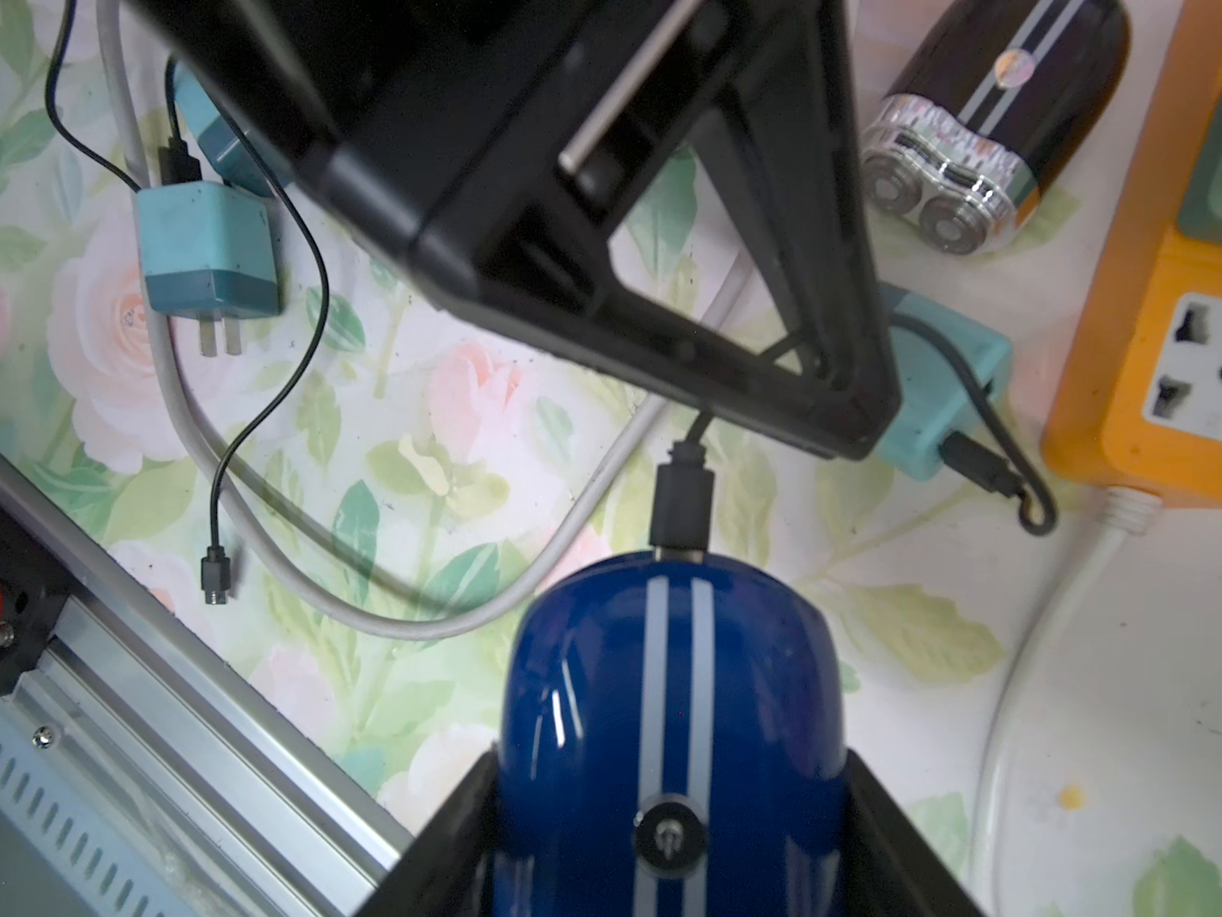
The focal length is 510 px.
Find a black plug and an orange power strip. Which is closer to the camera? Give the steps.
Black plug: pixel (214, 565), depth ≈ 21.9 cm
Orange power strip: pixel (1115, 441), depth ≈ 14.2 cm
Comparison: 14.2 < 21.9
Closer: orange power strip
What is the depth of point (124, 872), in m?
0.237
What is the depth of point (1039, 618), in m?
0.172
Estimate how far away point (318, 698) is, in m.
0.222
